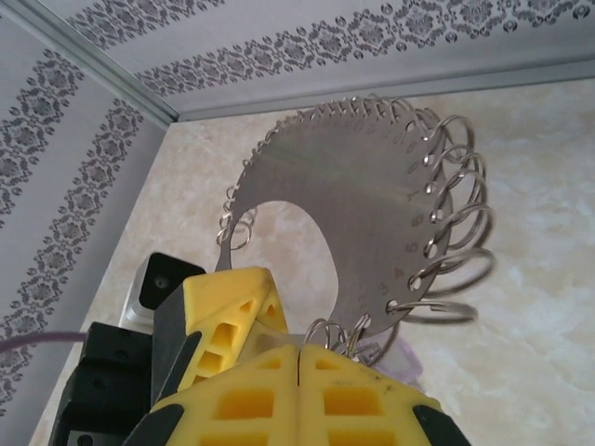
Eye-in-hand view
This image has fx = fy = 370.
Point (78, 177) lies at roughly 0.690 m from the camera.
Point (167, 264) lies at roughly 0.240 m from the camera.
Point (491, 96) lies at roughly 0.414 m from the camera.
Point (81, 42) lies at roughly 0.646 m from the camera.
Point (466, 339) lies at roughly 0.336 m from the camera.
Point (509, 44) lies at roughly 0.407 m from the camera.
